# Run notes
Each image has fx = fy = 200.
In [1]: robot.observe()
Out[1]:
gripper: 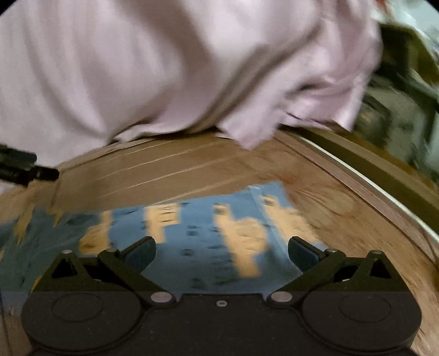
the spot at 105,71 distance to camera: 30 centimeters
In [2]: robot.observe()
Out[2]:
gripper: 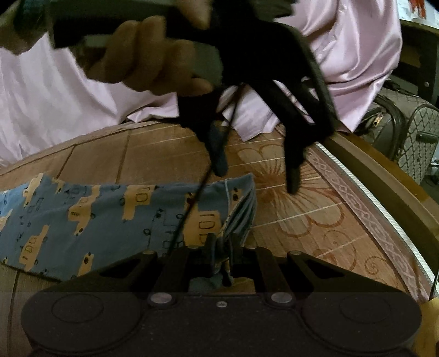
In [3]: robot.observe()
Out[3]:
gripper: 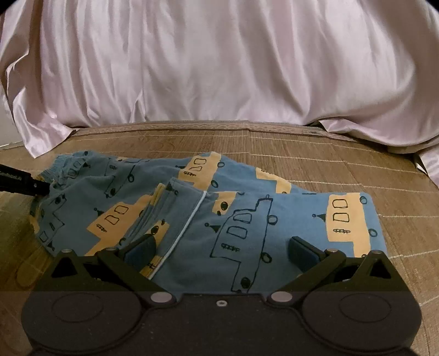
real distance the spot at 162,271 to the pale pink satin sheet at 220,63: 39 centimeters
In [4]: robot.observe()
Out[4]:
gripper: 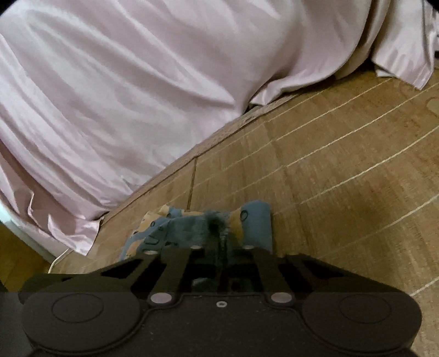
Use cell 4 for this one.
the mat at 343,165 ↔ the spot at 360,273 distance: 12 centimeters
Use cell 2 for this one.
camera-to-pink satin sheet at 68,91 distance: 36 centimeters
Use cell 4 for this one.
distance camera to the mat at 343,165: 20 centimeters
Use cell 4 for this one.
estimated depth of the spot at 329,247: 16 centimeters
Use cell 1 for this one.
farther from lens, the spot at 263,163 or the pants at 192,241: the spot at 263,163
